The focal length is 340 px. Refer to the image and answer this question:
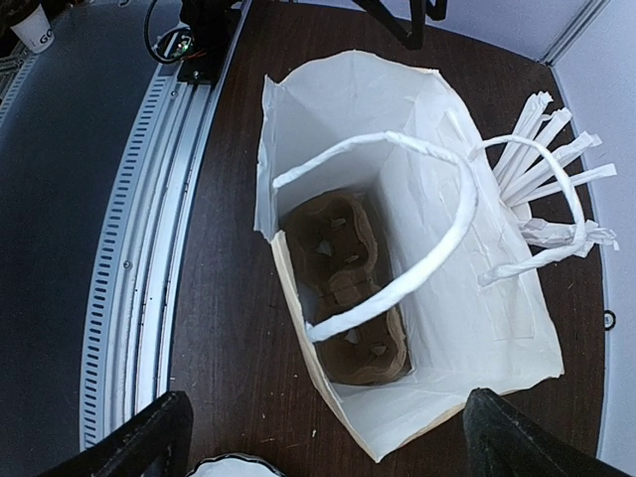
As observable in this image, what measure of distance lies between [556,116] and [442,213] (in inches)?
7.40

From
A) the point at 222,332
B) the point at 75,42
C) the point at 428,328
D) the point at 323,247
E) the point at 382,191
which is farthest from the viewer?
the point at 75,42

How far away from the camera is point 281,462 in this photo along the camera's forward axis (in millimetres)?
346

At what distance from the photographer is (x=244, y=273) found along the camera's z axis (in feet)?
1.336

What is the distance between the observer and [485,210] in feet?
0.608

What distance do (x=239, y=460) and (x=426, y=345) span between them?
0.777ft

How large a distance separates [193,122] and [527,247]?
0.459 m

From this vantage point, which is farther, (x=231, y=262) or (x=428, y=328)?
(x=231, y=262)

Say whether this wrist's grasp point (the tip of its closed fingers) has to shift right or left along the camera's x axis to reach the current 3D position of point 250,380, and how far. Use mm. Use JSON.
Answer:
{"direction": "left", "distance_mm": 88}

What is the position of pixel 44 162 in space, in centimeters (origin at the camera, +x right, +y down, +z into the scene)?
(-45.3, -12.0, 40.8)

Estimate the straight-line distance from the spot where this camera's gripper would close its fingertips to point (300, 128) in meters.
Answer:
0.180

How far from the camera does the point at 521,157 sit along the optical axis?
0.318 metres

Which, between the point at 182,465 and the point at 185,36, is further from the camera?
the point at 185,36

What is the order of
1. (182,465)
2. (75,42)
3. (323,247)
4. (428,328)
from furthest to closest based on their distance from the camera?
(75,42)
(323,247)
(428,328)
(182,465)

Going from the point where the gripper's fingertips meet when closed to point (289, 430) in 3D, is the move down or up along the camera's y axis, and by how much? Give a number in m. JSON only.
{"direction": "down", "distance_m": 0.180}

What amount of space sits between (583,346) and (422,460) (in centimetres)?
33.8

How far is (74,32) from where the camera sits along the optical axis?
49.2 centimetres

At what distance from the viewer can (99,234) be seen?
393 mm

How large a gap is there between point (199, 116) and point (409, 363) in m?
0.441

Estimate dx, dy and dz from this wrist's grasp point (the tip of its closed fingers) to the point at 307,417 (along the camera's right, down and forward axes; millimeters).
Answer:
(-20, 164, 274)

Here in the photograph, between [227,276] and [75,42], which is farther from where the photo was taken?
[75,42]

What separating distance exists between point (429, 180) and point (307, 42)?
435 mm

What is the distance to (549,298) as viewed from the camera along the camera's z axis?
1.470 ft

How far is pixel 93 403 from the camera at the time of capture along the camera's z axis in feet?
1.082

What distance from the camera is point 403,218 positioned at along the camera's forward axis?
11.93 inches

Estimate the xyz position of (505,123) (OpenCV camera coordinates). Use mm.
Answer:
(335, -207, 534)

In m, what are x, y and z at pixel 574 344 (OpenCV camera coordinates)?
(0.419, 0.180, 0.432)
